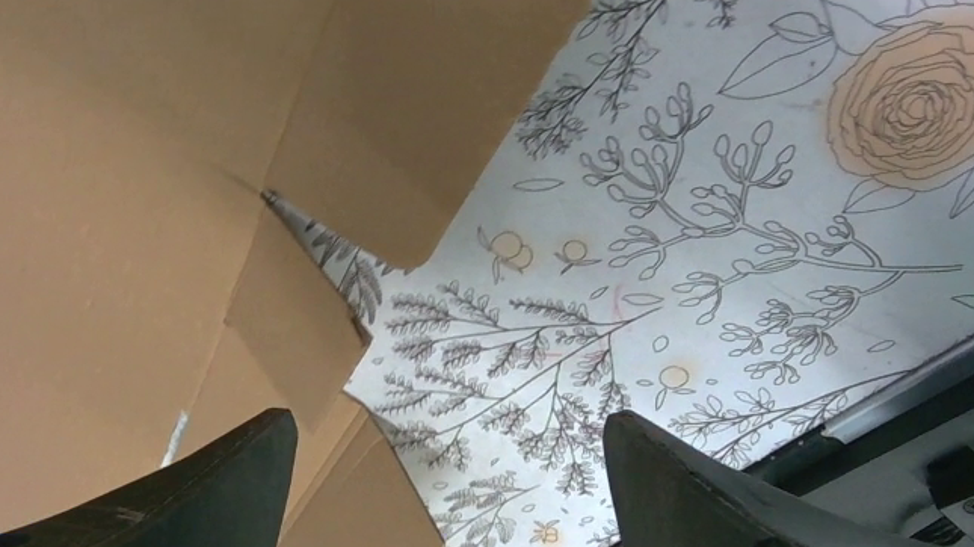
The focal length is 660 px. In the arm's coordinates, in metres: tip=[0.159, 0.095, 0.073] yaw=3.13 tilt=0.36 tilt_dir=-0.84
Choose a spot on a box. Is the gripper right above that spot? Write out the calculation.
Box: pixel (71, 298)
Spot straight below the gripper: (508, 278)
Error right in the picture: about -0.172 m
Error up in the picture: about -0.028 m
Picture right, in the arm's axes = (cos(yaw), sin(yaw)) = (cos(3.13), sin(3.13)) = (-1.000, 0.012)
Picture up, in the arm's axes = (-sin(yaw), cos(yaw)) = (-0.012, -1.000)
Move = error right * picture right + error up * picture up = -0.172 * (-1.000, 0.012) + (-0.028) * (-0.012, -1.000) = (0.172, 0.026) m
Goal = tip + move = (0.159, 0.095) + (0.172, 0.026) = (0.331, 0.121) m
Length of the move = sqrt(0.172^2 + 0.026^2) = 0.174 m
Lined up (within 0.02 m)? 0.174 >= 0.02, so no
